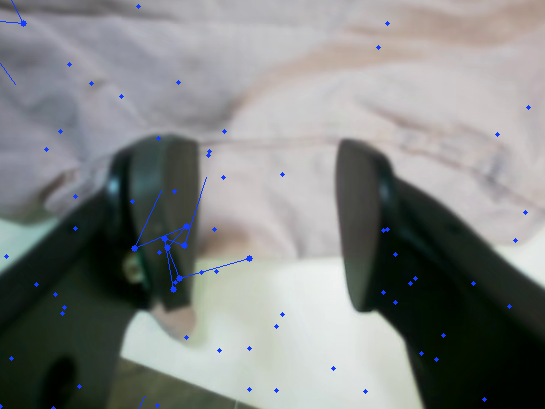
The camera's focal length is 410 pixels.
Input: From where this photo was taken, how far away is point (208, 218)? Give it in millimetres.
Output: 173 millimetres
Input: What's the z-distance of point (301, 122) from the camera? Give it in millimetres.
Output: 168 millimetres
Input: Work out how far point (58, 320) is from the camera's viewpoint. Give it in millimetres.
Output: 67 millimetres
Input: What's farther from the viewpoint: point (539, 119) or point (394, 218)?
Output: point (539, 119)
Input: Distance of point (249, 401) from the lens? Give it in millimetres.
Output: 199 millimetres
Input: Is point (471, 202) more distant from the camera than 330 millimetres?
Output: no
